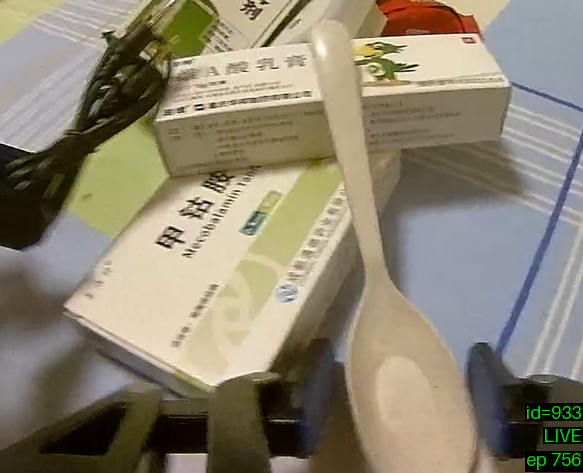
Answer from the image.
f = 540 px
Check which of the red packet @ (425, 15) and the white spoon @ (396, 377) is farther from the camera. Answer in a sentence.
Looking at the red packet @ (425, 15) and the white spoon @ (396, 377), the one further back is the red packet.
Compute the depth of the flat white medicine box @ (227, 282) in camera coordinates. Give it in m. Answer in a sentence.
Looking through the camera, the flat white medicine box @ (227, 282) is about 0.170m away.
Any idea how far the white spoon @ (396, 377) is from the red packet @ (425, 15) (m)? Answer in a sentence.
distance from the white spoon @ (396, 377) to the red packet @ (425, 15) is roughly 0.206m
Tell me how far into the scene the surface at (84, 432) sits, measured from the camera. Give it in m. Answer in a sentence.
Seen from the camera, the surface at (84, 432) lies at a depth of 0.081m.
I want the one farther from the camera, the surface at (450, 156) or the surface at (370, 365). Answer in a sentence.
Looking at the surface at (450, 156) and the surface at (370, 365), the one further back is the surface at (450, 156).
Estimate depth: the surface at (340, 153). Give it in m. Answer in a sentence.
The photo places the surface at (340, 153) at a depth of 0.174m.
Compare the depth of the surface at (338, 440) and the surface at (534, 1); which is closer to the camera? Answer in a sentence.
Weighing the surface at (338, 440) against the surface at (534, 1) for camera distance, the nearer is the surface at (338, 440).
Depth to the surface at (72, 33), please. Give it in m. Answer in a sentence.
The photo places the surface at (72, 33) at a depth of 0.333m.
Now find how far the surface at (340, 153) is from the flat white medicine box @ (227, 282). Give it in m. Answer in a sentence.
The estimated distance from the surface at (340, 153) to the flat white medicine box @ (227, 282) is 0.054m.
